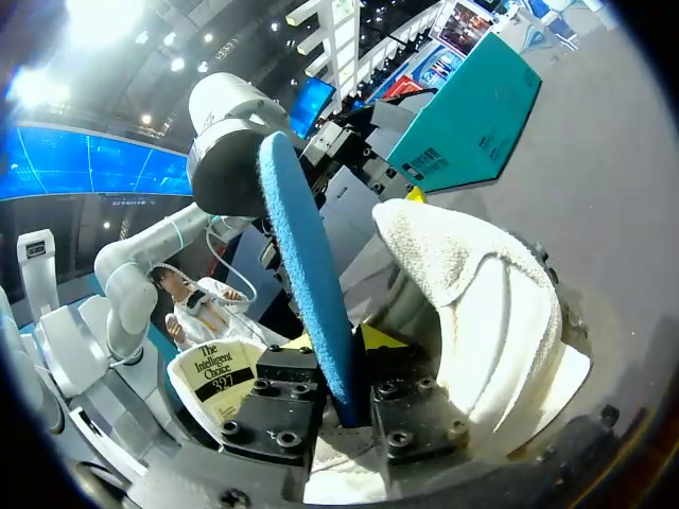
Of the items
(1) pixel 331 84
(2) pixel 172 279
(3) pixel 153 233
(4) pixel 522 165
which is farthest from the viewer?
(1) pixel 331 84

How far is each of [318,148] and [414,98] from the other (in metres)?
2.977

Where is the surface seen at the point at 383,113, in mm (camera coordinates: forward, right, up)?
(704, 140, 470)

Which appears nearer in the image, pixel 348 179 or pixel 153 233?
pixel 153 233

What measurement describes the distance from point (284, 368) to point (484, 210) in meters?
0.284

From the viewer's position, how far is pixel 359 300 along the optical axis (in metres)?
0.483

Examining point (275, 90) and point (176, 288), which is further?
point (275, 90)

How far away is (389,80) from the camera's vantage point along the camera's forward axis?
5445 mm

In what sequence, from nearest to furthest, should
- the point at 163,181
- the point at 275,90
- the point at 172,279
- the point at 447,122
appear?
1. the point at 447,122
2. the point at 172,279
3. the point at 163,181
4. the point at 275,90

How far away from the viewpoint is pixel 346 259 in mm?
2661

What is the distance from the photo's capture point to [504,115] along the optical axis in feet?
0.775

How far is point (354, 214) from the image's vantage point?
101.27 inches

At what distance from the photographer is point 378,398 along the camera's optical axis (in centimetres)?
5.9

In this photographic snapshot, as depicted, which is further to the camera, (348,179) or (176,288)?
(348,179)

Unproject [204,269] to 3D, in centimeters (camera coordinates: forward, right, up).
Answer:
(428.0, -310.1, -55.7)

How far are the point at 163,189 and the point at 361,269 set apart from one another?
6.114 meters

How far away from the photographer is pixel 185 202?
199.32 inches

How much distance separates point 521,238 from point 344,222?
2.447m

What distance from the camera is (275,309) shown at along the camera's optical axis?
254.7 cm

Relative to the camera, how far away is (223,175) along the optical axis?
0.395ft

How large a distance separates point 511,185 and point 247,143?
0.281m

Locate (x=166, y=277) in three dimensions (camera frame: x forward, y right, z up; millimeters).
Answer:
(1025, -1064, -195)

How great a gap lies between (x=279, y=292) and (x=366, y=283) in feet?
7.397
